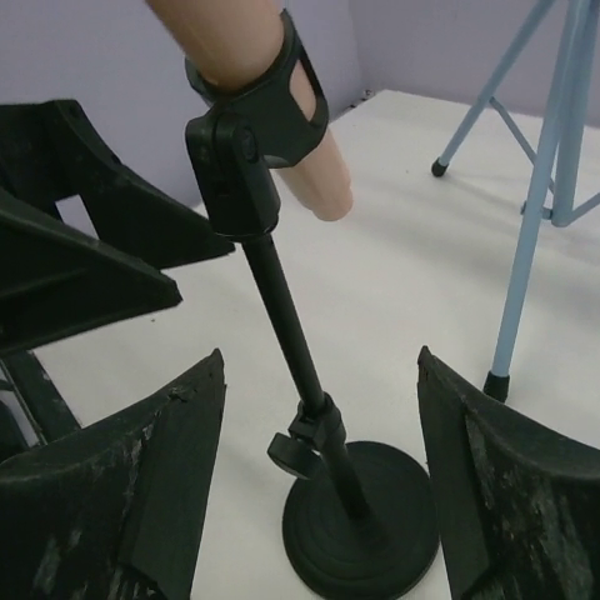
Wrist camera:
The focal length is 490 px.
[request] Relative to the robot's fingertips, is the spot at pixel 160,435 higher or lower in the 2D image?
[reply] lower
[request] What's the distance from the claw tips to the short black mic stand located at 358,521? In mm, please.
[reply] 236 mm
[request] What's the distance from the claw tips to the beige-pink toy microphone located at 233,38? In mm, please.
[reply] 103 mm
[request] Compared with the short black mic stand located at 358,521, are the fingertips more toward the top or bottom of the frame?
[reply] top
